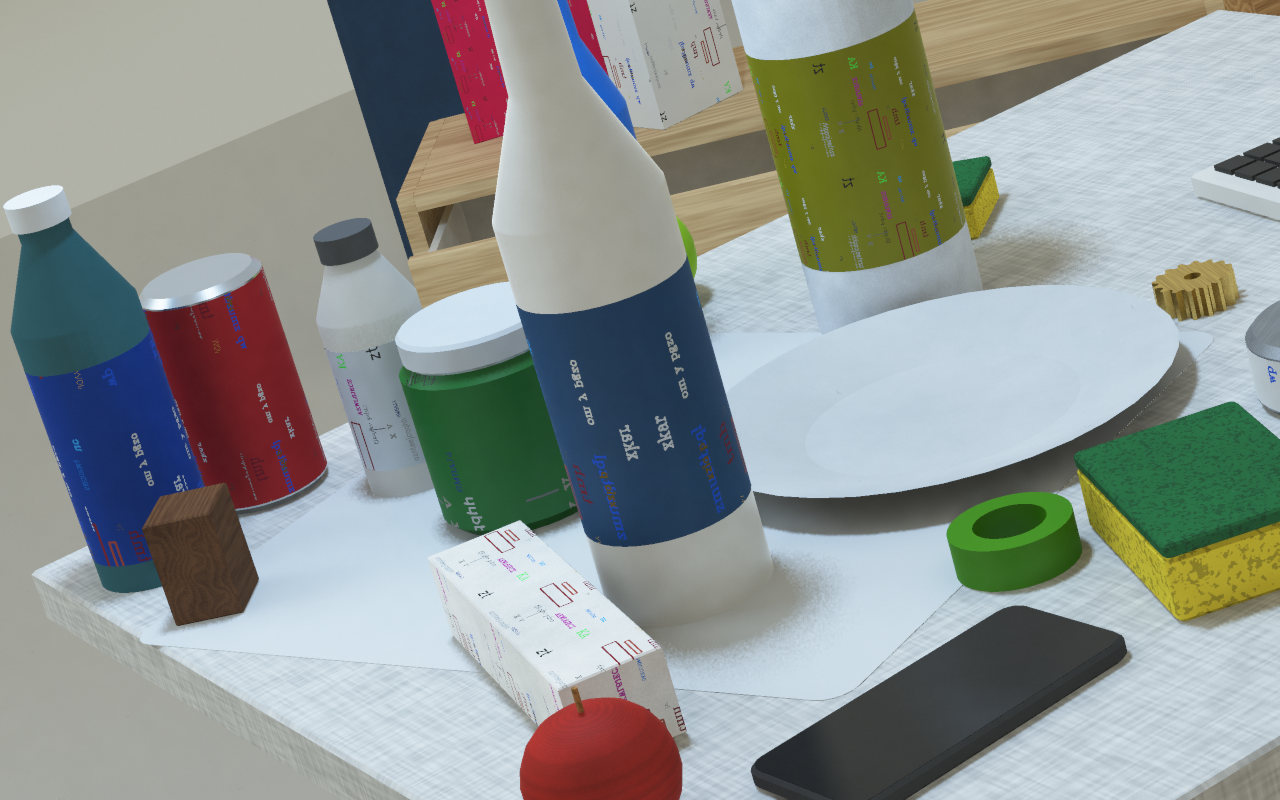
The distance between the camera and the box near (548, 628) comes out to 1.32 m.
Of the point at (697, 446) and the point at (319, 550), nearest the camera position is the point at (697, 446).
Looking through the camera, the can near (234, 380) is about 1.62 m away.
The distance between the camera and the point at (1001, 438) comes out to 1.47 m.
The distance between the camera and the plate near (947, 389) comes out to 1.54 m.
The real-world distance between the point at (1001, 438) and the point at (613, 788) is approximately 0.36 m.
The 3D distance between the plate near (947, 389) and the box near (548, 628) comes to 0.31 m.
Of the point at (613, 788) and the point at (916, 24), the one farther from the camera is the point at (916, 24).
